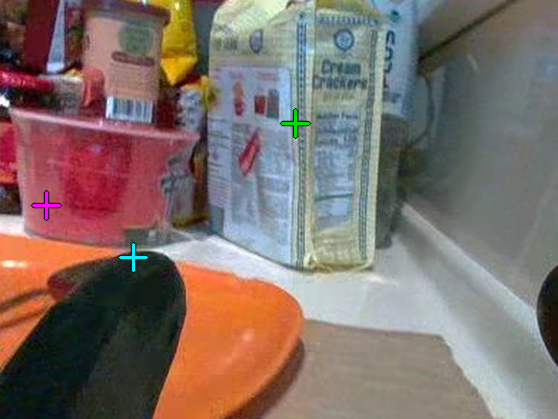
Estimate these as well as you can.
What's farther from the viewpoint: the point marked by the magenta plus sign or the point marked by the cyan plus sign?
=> point marked by the magenta plus sign
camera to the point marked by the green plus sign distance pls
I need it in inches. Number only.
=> 15.2
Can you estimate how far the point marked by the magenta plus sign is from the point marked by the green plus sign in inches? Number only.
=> 6.9
